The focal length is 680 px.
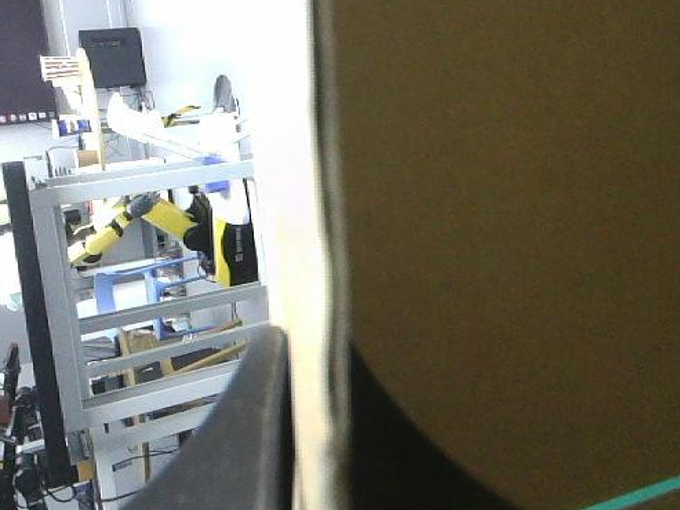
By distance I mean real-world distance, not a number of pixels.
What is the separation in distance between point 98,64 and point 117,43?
0.600 ft

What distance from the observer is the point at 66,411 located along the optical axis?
4.308ft

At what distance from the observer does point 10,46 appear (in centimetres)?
399.6

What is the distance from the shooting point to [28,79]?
13.341 feet

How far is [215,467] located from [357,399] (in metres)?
0.022

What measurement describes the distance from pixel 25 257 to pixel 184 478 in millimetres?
1258

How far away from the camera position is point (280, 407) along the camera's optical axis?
9.0 centimetres

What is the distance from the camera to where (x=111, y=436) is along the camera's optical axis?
4.676 feet

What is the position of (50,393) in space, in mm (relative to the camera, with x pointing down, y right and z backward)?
(260, -544, -1286)

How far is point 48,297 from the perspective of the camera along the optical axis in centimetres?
124.6

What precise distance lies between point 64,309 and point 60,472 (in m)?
0.319

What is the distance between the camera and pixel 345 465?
77 mm

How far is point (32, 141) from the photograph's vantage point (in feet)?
13.519

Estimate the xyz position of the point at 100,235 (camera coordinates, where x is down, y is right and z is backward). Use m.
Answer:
(-0.087, -1.066, -2.979)

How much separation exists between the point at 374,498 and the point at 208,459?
0.020 m

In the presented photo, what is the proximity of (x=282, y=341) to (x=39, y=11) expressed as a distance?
180.72 inches

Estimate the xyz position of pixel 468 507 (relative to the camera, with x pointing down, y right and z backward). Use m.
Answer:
(0.024, 0.012, -0.068)

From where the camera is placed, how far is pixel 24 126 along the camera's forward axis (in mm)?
4091
